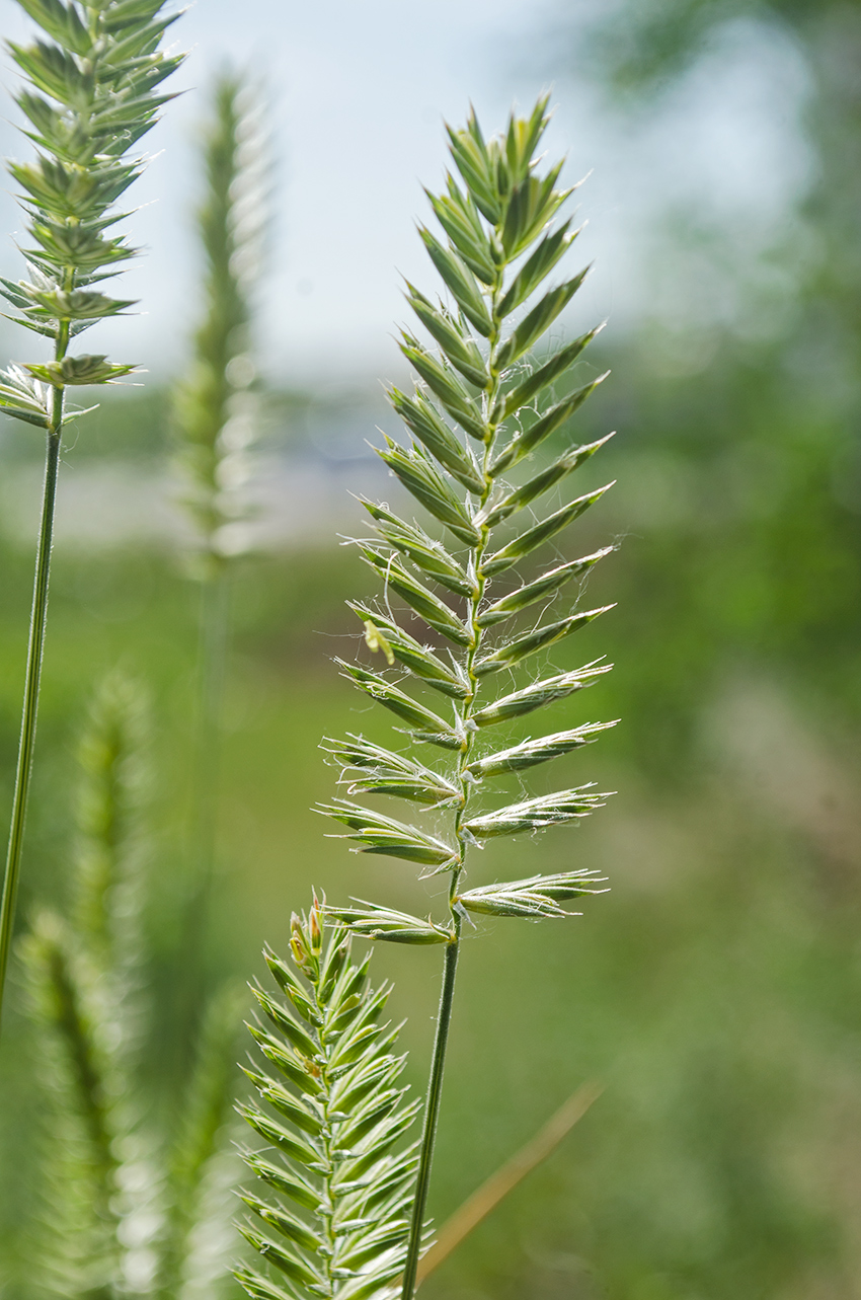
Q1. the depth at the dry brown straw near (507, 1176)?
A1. Around 99mm.

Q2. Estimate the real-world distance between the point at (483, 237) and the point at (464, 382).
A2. It's about 9mm.

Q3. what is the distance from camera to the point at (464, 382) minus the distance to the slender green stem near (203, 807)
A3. Just about -84mm.

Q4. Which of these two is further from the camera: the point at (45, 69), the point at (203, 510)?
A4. The point at (203, 510) sits farther back.

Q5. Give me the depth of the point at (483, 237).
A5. Around 78mm.

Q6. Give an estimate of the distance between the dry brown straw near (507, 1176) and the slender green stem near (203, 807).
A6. 79mm or so.

